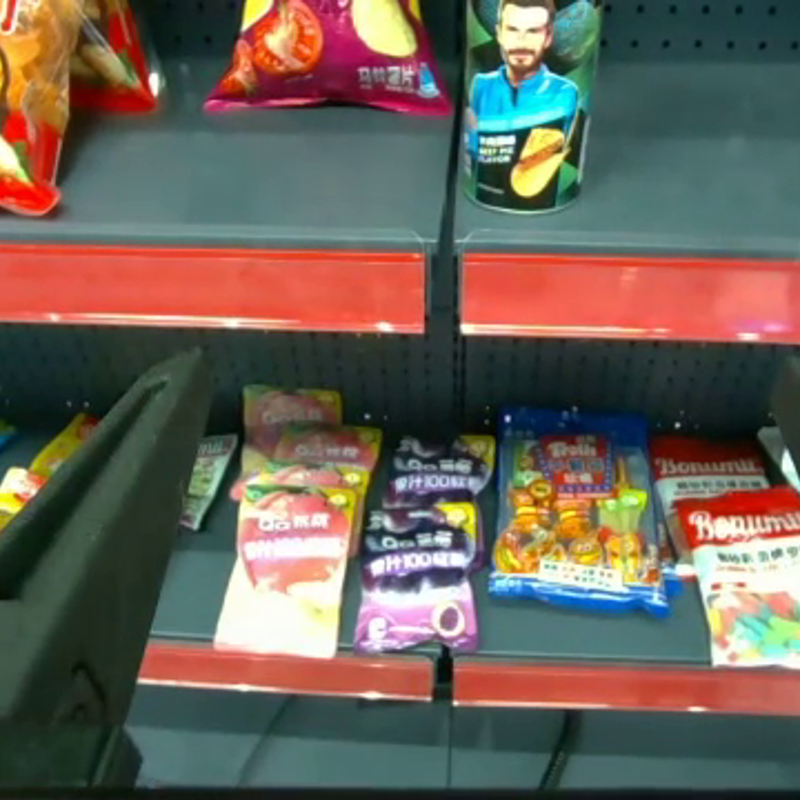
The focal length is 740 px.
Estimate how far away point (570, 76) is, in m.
0.352
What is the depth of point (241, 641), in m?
0.651
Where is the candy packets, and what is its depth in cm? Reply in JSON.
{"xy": [396, 545], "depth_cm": 71.5}
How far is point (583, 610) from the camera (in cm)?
67.3
